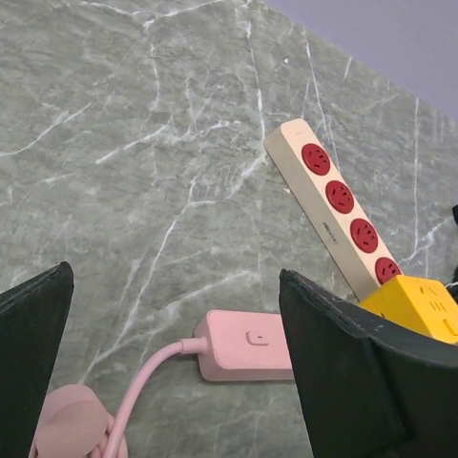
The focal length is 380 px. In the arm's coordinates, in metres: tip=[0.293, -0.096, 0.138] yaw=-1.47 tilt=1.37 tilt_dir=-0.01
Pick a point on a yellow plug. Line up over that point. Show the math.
Yellow plug: pixel (414, 302)
Spot straight below the gripper: (92, 331)
Offset right in the image ≈ 0.216 m
Offset up in the image ≈ 0.027 m
Image right, in the arm's axes = (cos(yaw), sin(yaw)) = (cos(-1.47), sin(-1.47)) = (0.101, -0.995)
Image up, in the arm's axes = (-sin(yaw), cos(yaw)) = (0.995, 0.101)
Move = offset right × image right + offset up × image up = 0.216 × (0.101, -0.995) + 0.027 × (0.995, 0.101) = (0.049, -0.212) m
New position = tip + move = (0.293, -0.096) + (0.049, -0.212) = (0.342, -0.308) m
Distance to move = √(0.049² + (-0.212)²) = 0.218 m
Lined up before moving (within 0.02 m)? 0.218 ≥ 0.02, so no
